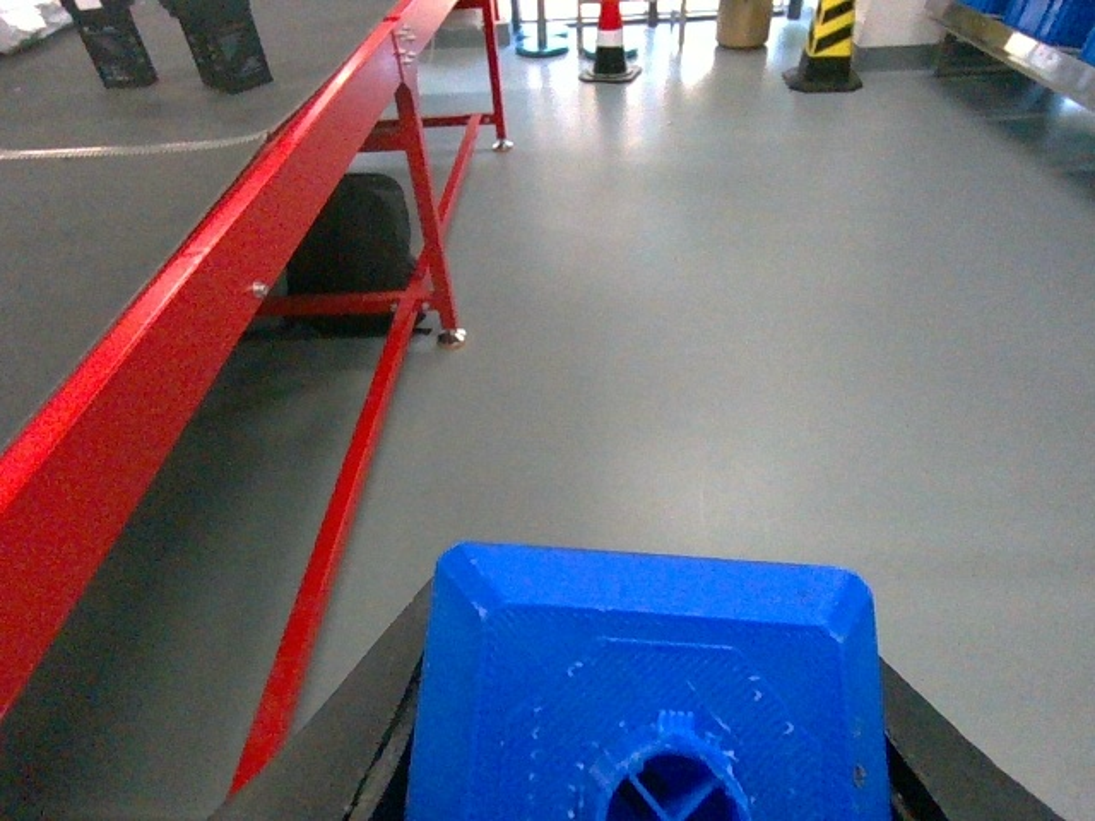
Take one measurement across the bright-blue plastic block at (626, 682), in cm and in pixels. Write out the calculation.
Real size ≈ 4.4 cm
Edge pixels: (423, 682), (878, 682)
Apparent size = 878 − 423 = 455 px
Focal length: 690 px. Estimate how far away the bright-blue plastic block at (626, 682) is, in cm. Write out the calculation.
Distance from the camera = focal length × real size / apparent size = 690 × 4.4 / 455 = 6.7 cm
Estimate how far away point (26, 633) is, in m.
0.428
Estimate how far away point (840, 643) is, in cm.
6.1
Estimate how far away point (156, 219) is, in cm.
71.0
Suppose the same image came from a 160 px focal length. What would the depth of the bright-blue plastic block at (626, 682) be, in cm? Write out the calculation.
Distance from the camera = focal length × real size / apparent size = 160 × 4.4 / 455 = 1.5 cm
